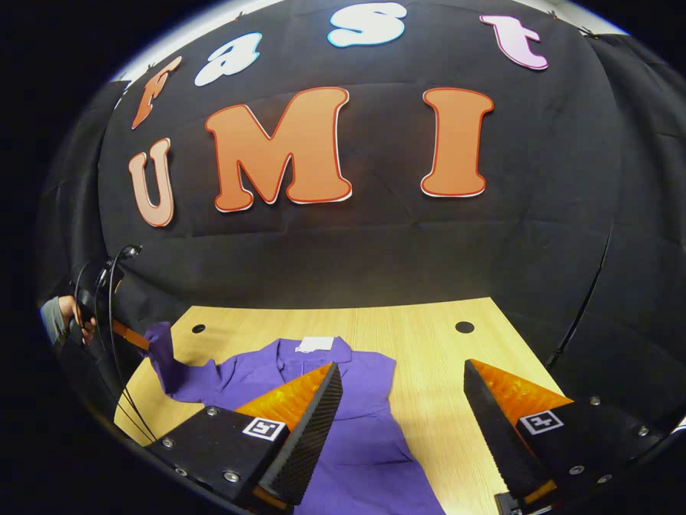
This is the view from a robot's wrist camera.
The depth of the spot at x=530, y=137 is 0.379 metres.
Out of the spot at x=229, y=333 and the spot at x=523, y=253, the one further from the camera is the spot at x=229, y=333.
From the viewpoint of this photo, the spot at x=547, y=350 is 0.653 metres away.
Between the spot at x=229, y=333 and the spot at x=523, y=253, the distance is 0.911 metres.
The estimated depth of the spot at x=481, y=218 from the camera is 0.523 metres.
The spot at x=547, y=350 and the spot at x=405, y=320 are 0.643 metres apart.
Measured in 3D, the distance from the spot at x=439, y=273 to the spot at x=530, y=137 is 0.478 metres.
In camera coordinates, the spot at x=405, y=320 has a depth of 0.657 metres.
